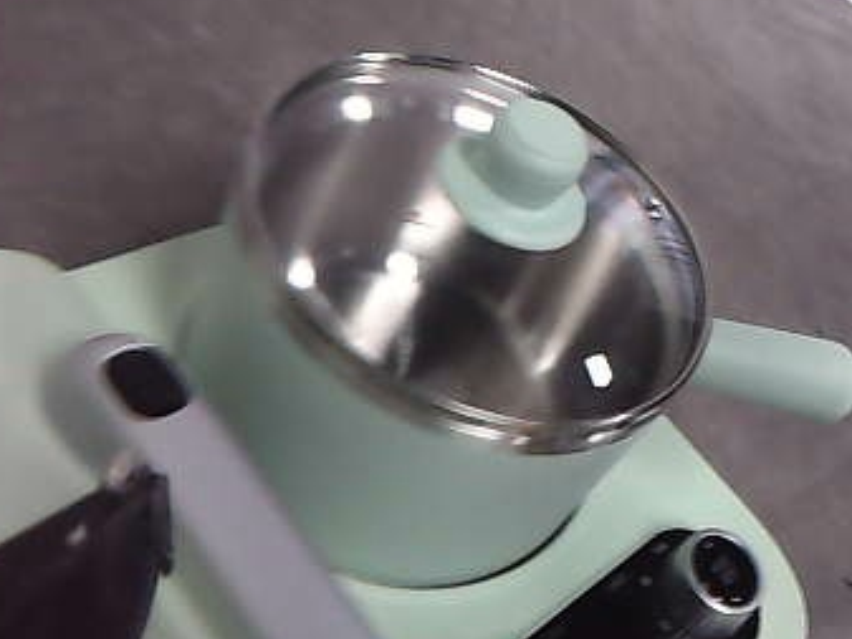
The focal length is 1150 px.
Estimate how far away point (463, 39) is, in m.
0.689
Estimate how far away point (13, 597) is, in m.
0.095
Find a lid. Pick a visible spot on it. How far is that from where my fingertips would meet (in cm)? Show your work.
Where the fingertips would meet: pixel (599, 499), depth: about 12.3 cm
Lid: pixel (451, 233), depth: about 34.5 cm
Forward = object depth - fingertip depth = 34.5 - 12.3 = 22.2 cm
Right of the fingertips: about -4.3 cm
Down from the fingertips: about -2.7 cm
Distance = sqrt(forward^2 + right^2 + down^2) = sqrt(22.2^2 + (-4.3)^2 + (-2.7)^2) = 22.8 cm
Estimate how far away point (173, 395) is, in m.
0.292
